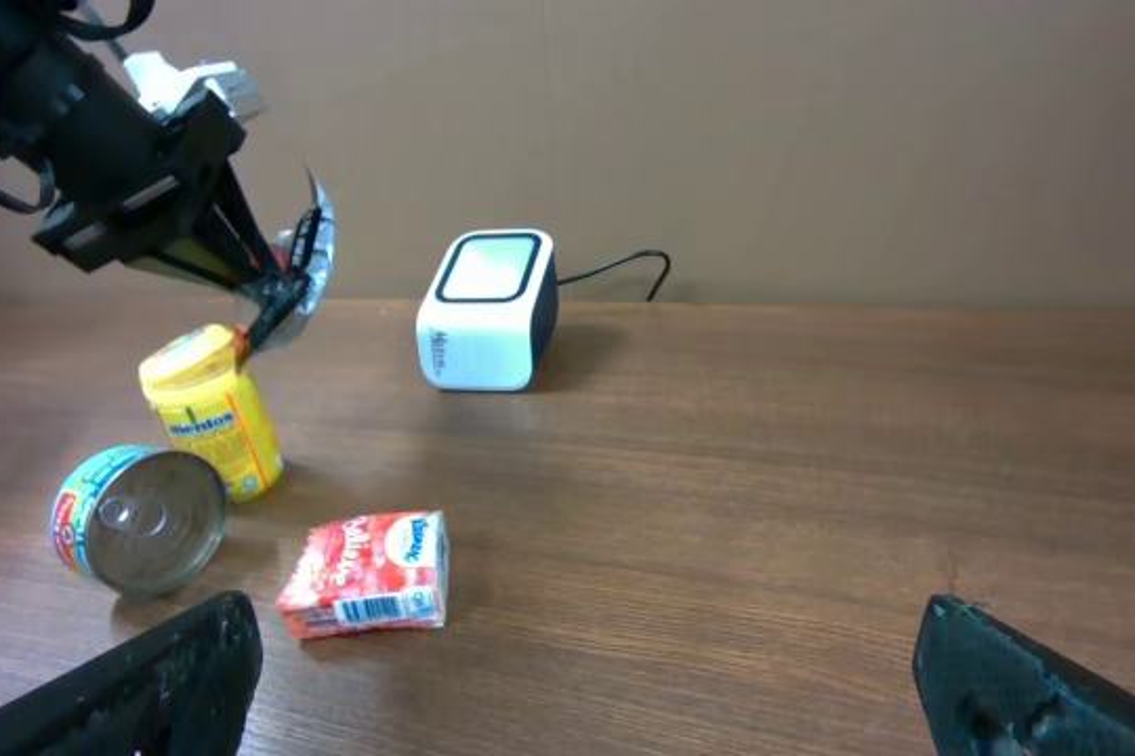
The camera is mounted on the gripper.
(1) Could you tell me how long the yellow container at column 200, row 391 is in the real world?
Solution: Approx. 102 millimeters
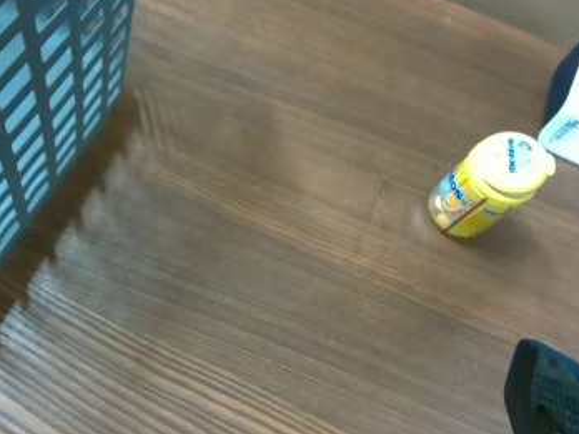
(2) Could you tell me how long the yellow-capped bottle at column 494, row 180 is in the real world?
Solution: Approx. 107 millimeters
